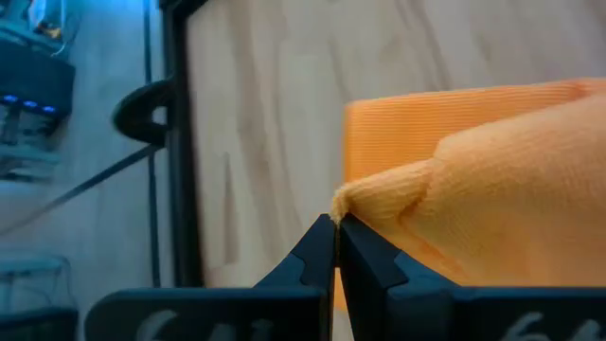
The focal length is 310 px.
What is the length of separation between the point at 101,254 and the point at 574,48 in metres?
2.508

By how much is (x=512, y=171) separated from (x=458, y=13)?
15.2cm

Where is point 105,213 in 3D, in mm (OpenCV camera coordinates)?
(-1396, 276, 2119)

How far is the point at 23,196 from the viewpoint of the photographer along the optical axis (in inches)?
121.22

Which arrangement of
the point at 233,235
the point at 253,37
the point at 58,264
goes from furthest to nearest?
the point at 58,264
the point at 253,37
the point at 233,235

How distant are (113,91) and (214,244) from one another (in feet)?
8.598

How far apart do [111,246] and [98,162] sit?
0.713m

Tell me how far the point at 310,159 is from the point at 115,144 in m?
2.396

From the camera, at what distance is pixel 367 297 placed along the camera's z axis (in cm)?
7.0

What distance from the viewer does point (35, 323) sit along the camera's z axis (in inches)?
74.93

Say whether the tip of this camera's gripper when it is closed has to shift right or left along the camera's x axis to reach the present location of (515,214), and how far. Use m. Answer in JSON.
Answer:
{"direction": "right", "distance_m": 0.061}

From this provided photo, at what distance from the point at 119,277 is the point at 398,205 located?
7.326ft

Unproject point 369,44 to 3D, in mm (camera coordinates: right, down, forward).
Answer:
(48, -98, 232)

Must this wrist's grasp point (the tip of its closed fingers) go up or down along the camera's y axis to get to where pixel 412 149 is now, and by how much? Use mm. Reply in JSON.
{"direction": "up", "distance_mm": 34}

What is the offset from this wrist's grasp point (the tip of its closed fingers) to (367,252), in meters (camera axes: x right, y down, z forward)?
(0.005, 0.000, -0.035)

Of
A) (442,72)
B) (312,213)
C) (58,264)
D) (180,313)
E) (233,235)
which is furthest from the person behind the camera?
(58,264)

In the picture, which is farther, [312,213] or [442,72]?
[312,213]

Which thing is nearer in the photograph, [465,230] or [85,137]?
[465,230]

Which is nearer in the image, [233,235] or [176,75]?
[233,235]

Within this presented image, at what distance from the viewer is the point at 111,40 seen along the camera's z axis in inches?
100.10

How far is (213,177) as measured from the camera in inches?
11.88

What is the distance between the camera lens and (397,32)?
22.1 cm

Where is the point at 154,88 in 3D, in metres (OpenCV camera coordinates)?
(-0.159, -0.090, 0.320)

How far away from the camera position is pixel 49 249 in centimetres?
251.6

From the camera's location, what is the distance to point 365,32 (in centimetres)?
23.5

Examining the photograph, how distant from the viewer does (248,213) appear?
27.0 centimetres

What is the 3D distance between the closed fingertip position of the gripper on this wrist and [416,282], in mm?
52
